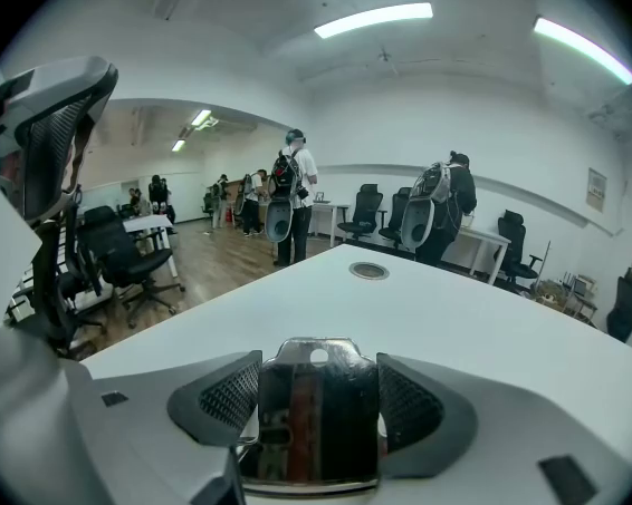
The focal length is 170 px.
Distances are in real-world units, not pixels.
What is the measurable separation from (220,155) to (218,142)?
18.90 inches

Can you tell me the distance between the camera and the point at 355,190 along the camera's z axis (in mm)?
2891

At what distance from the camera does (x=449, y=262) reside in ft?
7.40

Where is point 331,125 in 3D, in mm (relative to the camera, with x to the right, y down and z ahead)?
(265, -2290, 2674)

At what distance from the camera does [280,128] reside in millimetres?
2603

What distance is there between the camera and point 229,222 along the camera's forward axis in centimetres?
486.6

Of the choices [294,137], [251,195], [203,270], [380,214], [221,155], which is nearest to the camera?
[294,137]

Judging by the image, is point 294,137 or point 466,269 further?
point 466,269

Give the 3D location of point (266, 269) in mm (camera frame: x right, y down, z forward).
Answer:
(-628, 207, 2068)

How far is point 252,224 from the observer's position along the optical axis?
364.0 cm

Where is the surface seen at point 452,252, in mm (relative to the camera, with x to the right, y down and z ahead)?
(2109, -42, 2190)

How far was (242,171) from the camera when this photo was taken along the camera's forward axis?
4.37m

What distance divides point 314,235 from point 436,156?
2.61 metres

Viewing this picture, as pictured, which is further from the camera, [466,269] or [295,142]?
[466,269]

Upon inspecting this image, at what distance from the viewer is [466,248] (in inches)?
80.74

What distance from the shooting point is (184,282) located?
164.6cm

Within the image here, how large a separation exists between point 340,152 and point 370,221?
1343mm

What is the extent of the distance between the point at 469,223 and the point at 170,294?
343.1 centimetres

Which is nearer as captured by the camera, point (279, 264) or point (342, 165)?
point (279, 264)

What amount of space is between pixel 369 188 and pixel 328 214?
3.113 feet

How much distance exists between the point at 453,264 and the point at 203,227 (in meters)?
5.84

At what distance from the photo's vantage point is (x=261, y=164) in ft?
12.83

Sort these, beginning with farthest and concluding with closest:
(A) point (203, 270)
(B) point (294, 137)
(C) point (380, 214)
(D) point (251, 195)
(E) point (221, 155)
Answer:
(E) point (221, 155) > (D) point (251, 195) > (C) point (380, 214) > (A) point (203, 270) > (B) point (294, 137)
